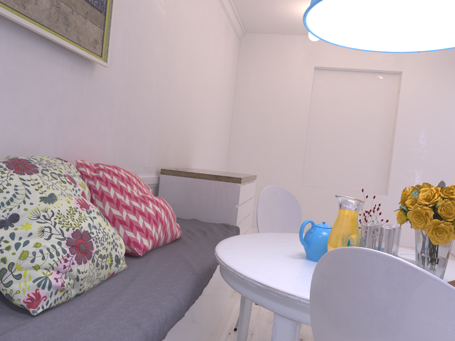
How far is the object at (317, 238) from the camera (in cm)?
150.7
